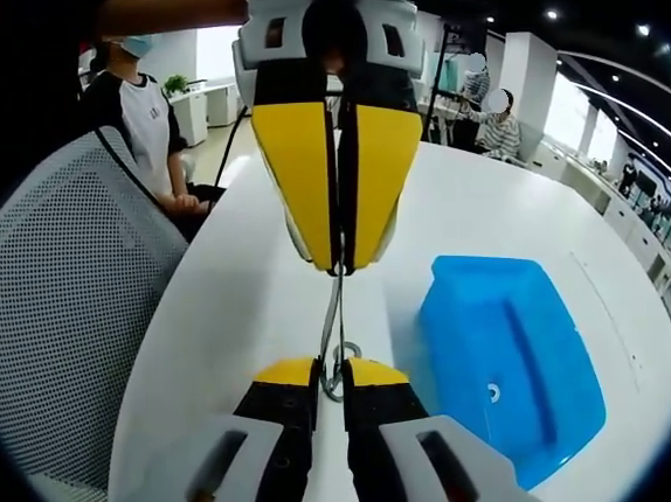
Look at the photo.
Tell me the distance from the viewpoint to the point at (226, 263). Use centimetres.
21.6 cm.
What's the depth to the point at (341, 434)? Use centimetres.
11.8 cm.
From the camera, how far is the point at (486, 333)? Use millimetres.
175 mm.
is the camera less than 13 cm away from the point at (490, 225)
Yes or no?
No.
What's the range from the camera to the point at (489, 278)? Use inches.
7.1 in.
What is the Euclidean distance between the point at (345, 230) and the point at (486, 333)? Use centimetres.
18.4 cm.
